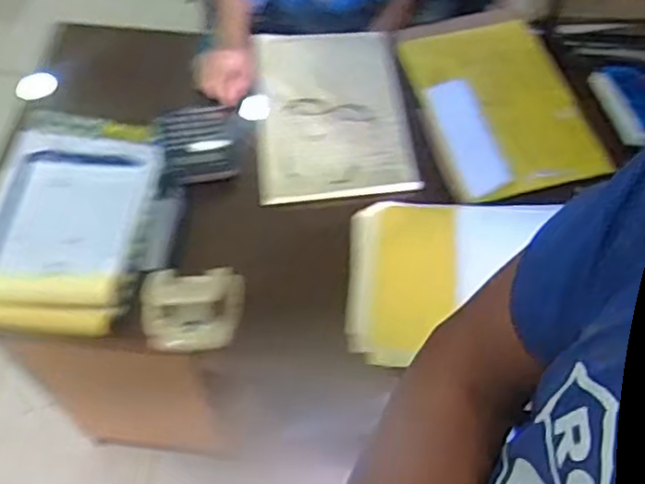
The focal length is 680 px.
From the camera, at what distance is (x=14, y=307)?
2.743ft

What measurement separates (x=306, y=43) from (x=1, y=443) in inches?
39.58

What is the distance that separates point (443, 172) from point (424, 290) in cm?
19.7

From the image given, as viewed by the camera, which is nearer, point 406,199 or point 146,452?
point 406,199

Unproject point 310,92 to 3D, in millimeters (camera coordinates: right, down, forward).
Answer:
(-19, -223, 1017)

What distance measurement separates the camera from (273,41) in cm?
109.6

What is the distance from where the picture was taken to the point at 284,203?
949 mm

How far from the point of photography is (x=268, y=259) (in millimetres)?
917

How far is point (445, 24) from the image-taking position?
1133mm

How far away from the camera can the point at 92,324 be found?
0.836m

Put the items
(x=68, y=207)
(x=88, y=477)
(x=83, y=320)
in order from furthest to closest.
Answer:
(x=88, y=477)
(x=68, y=207)
(x=83, y=320)

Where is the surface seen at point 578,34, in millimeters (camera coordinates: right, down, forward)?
(459, -371, 1216)

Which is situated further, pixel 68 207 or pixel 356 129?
pixel 356 129

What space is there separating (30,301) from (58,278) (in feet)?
0.142

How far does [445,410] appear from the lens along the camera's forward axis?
0.418 meters

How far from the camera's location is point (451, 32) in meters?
1.120

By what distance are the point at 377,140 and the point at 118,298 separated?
0.435 meters

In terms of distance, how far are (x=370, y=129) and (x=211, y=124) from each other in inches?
9.28

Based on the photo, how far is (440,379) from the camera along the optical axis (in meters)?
0.423

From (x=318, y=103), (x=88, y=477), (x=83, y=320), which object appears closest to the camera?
(x=83, y=320)

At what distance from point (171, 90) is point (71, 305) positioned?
0.617 m

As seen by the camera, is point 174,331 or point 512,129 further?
point 512,129

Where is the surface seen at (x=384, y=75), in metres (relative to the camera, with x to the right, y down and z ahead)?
(0.096, -0.258, 1.050)
